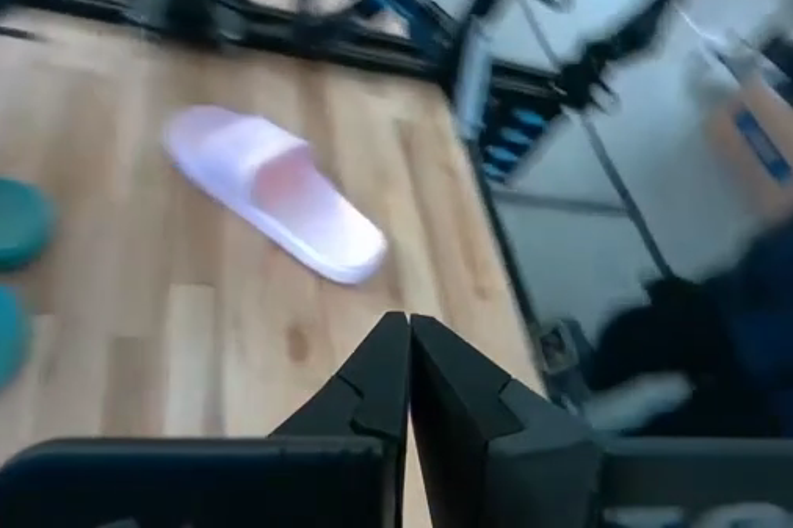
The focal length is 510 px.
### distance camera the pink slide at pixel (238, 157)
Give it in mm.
492 millimeters.

